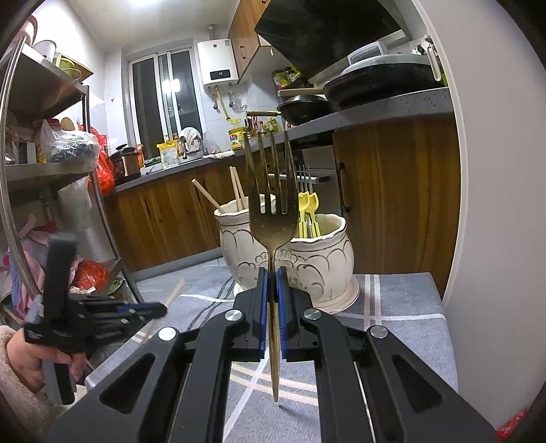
| short pot (x, y) | [321, 255] |
| the spot at [321, 233] z-depth | 0.27 metres |
| the spot at [311, 272] depth from viewpoint | 0.22 metres |
| depth reading for the grey counter at pixel [376, 111] | 0.36 metres |
